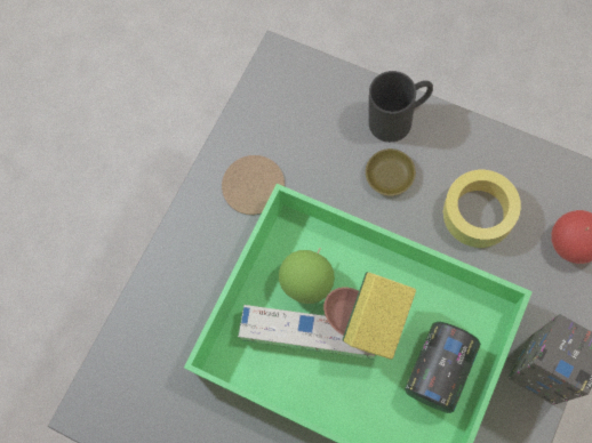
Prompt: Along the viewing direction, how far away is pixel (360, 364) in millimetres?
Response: roughly 1153 millimeters

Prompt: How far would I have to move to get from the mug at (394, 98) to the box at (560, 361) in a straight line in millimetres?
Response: roughly 503 millimeters

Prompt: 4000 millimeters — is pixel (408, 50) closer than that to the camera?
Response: yes

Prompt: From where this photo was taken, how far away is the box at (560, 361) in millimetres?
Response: roughly 954 millimeters

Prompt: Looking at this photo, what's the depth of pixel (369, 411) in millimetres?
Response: roughly 1132 millimeters

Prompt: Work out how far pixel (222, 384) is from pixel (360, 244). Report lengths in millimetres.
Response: roughly 301 millimeters

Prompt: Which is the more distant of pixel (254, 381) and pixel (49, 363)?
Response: pixel (49, 363)

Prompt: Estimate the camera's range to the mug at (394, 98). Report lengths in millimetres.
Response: roughly 1252 millimeters

